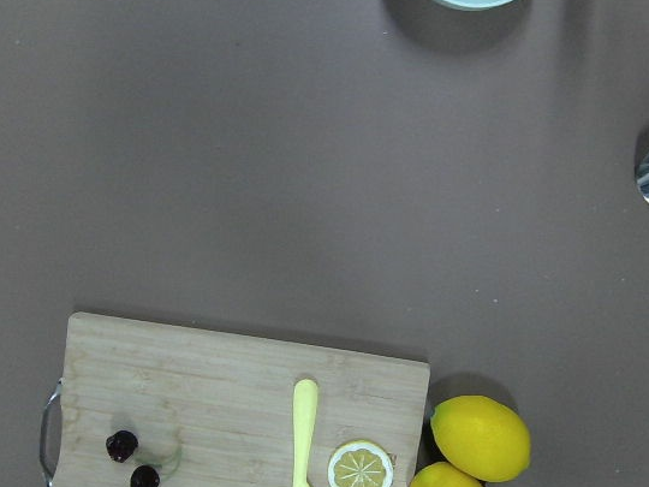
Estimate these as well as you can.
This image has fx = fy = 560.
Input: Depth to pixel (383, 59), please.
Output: Around 19.4 inches
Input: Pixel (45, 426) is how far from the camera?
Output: Around 21.2 inches
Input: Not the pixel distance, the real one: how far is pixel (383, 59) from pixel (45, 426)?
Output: Around 18.3 inches
